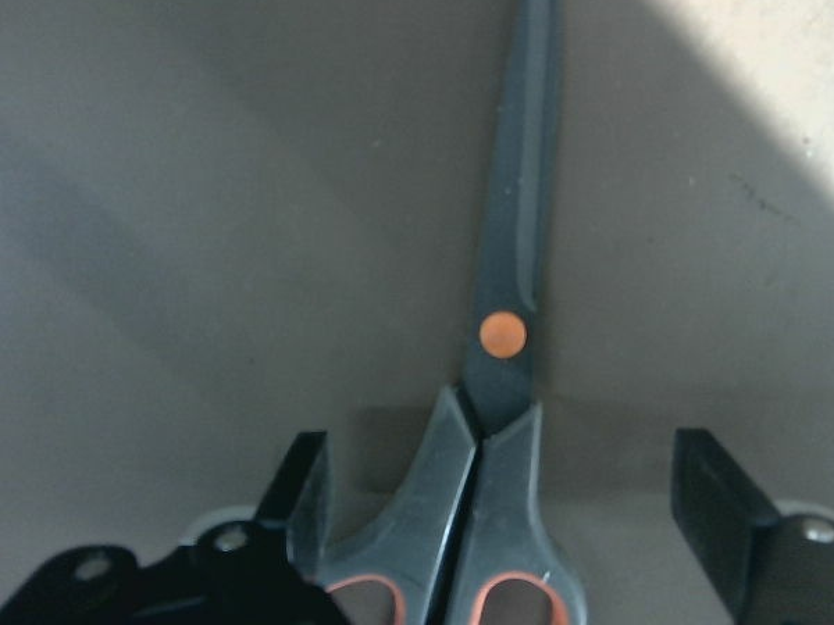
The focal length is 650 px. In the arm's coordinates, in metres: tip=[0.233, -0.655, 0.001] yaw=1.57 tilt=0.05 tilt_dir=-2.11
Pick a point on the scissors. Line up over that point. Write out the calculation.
Scissors: pixel (498, 361)
Going straight down, the gripper lands at: (502, 447)
Gap right in the image ≈ -0.001 m
Gap up in the image ≈ 0.024 m
Image right, in the arm's axes = (cos(yaw), sin(yaw)) = (cos(1.57), sin(1.57)) = (0.001, 1.000)
Image up, in the arm's axes = (-sin(yaw), cos(yaw)) = (-1.000, 0.001)
Move = gap right * image right + gap up * image up = -0.001 * (0.001, 1.000) + 0.024 * (-1.000, 0.001) = (-0.024, -0.001) m
Target = tip + move = (0.233, -0.655) + (-0.024, -0.001) = (0.209, -0.656) m
Distance to move = sqrt((-0.024)^2 + (-0.001)^2) = 0.024 m
Lined up already (within 0.02 m)? 0.024 >= 0.02, so no
